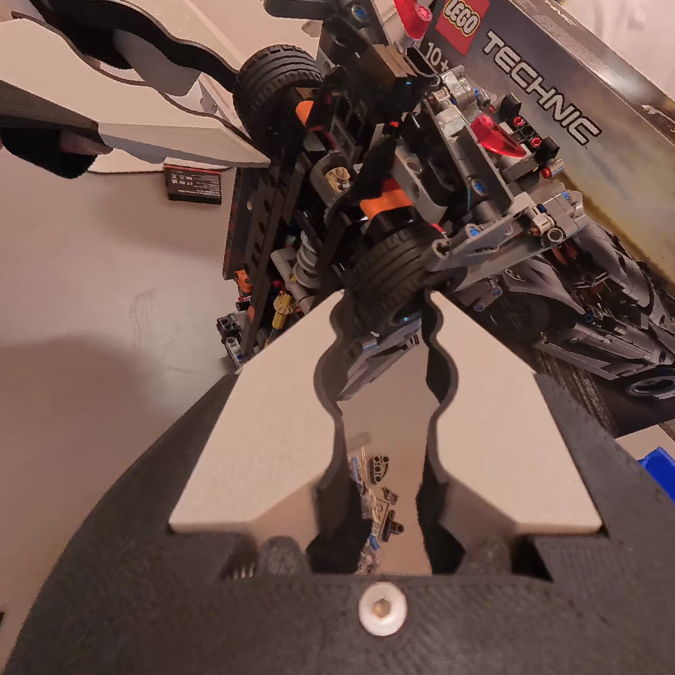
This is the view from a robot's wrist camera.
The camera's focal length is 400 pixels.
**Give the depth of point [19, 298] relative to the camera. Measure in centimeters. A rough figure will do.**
Its depth is about 35 centimeters.

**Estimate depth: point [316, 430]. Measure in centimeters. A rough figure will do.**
That's 8 centimeters.

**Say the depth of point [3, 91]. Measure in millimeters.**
Somewhere near 154 millimeters.

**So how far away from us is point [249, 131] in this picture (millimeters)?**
I'd estimate 181 millimeters.

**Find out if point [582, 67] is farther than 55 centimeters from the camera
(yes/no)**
No.

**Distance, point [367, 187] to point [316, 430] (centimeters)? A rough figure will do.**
Around 10 centimeters.

